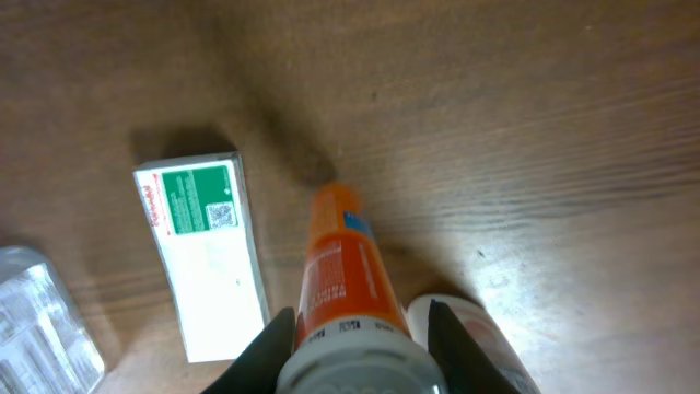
Input: How far does the camera sit from point [155, 118] (centimetres)? A rough figure will do.
Output: approximately 20 cm
Input: camera to point [625, 196] distance pls
Give it in centimetres. A rough figure will do.
Output: approximately 22 cm
Input: Estimate how far from the lens point [419, 37] is. Give it in centimetres. A rough figure will do.
Output: approximately 19 cm
Input: Compute the depth of point [48, 76] in camera coordinates. Give it in centimetres. A rough figure will do.
Output: approximately 19 cm
Input: Would point [362, 109] be farther from the viewpoint than point [537, 306]? Reply YES or NO.
Output: NO
